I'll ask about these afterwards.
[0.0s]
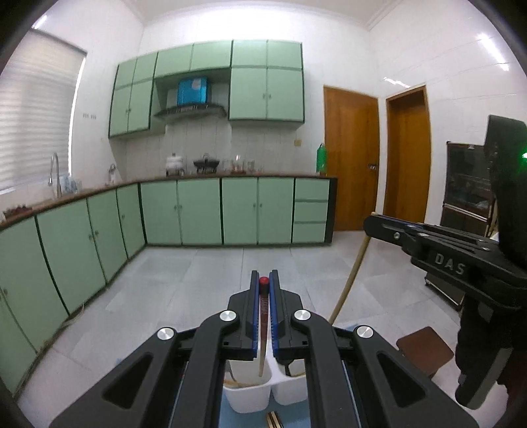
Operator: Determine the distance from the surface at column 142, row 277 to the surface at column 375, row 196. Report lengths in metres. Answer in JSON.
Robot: {"value_m": 3.07}
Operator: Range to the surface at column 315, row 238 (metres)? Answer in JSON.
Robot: {"value_m": 2.17}
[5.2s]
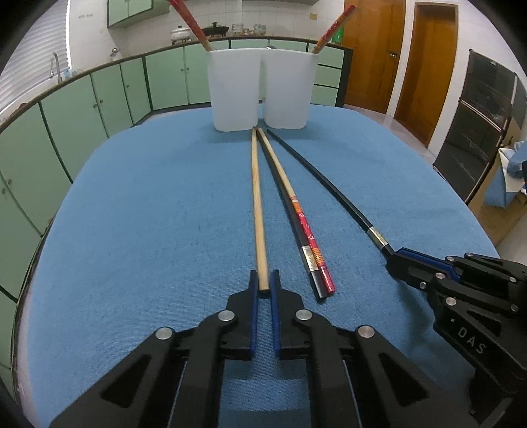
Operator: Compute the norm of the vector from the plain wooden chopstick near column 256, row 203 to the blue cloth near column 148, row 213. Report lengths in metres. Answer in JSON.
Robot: {"value_m": 0.10}
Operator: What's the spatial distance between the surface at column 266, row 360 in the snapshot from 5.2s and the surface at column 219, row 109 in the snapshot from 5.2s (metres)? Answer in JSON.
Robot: {"value_m": 0.28}
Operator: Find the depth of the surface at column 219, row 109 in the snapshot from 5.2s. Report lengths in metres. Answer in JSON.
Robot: {"value_m": 0.24}
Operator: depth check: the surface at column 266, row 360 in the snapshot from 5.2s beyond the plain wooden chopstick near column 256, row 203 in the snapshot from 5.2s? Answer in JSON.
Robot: {"value": false}
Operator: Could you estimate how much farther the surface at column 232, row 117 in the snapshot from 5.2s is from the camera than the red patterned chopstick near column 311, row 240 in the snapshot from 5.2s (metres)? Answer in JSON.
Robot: {"value_m": 0.11}
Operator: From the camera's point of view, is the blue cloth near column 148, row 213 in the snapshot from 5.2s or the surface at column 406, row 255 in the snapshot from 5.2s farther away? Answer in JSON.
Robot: {"value": "blue cloth near column 148, row 213 in the snapshot from 5.2s"}
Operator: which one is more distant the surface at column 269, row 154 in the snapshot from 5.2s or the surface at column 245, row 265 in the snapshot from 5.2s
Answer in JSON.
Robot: {"value": "surface at column 269, row 154 in the snapshot from 5.2s"}
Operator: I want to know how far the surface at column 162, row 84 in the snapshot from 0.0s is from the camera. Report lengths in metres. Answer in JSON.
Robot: {"value_m": 1.82}
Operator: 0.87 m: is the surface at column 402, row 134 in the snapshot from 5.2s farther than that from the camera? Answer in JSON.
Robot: {"value": true}
